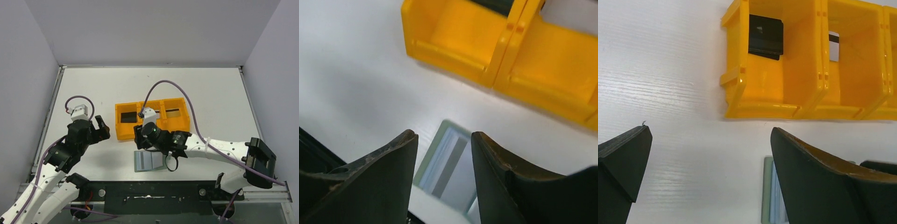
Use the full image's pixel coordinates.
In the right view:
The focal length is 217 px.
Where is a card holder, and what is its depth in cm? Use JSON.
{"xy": [769, 189], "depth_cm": 33.4}
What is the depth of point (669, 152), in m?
0.295
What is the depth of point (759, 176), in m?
0.334
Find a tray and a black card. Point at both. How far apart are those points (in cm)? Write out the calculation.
Tray: at (762, 94), depth ~ 34.1 cm
Black card: at (766, 34), depth ~ 34.3 cm
Offset in the image plane ~ 9.5 cm
Depth offset = 34.3 - 34.1 = 0.2 cm
Straight-line distance = sqrt(offset in the image plane**2 + depth offset**2) = sqrt(9.5**2 + 0.2**2) = 9.5 cm
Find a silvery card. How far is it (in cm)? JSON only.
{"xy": [834, 47], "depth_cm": 39.4}
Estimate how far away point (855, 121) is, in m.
0.401
